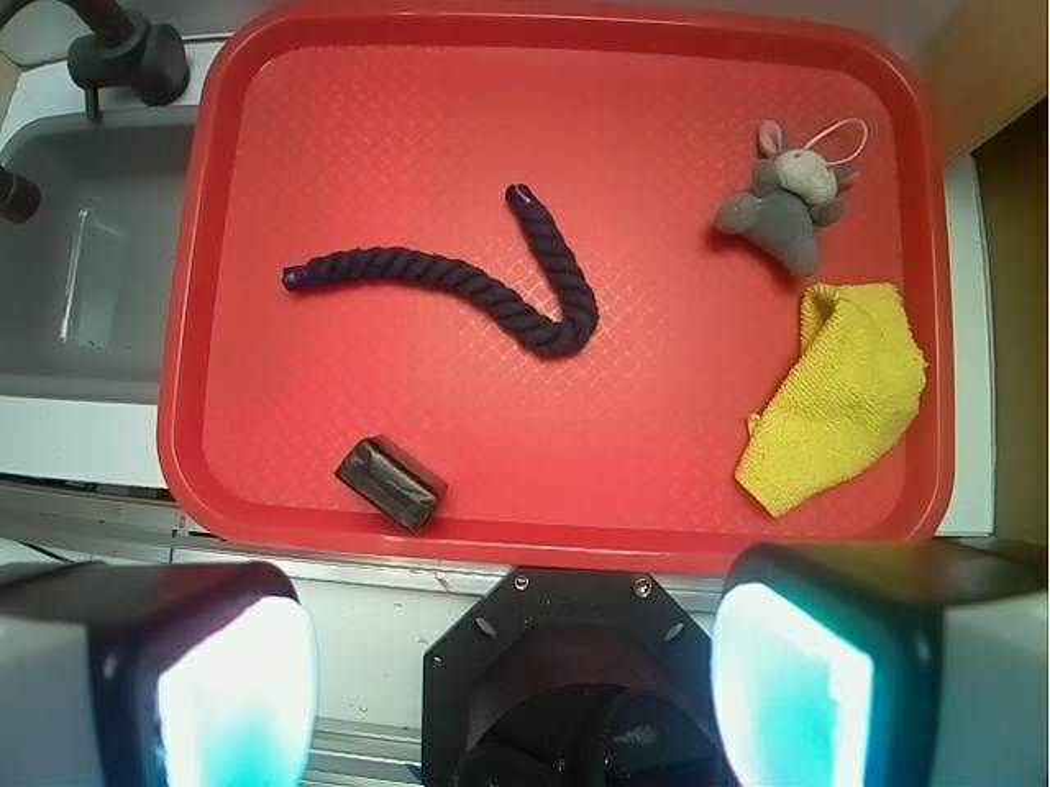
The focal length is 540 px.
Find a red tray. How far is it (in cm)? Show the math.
Pixel: (245, 97)
Edge pixels: (176, 267), (948, 302)
Size in pixels = √((948 − 176)² + (302 − 267)²) = 773 px
Real size ≈ 41.8 cm
Distance from the camera = focal length × real size / size in pixels = 540 × 41.8 / 773 = 29.2 cm
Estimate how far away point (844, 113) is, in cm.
29.8
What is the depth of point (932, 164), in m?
0.278
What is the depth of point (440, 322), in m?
0.295
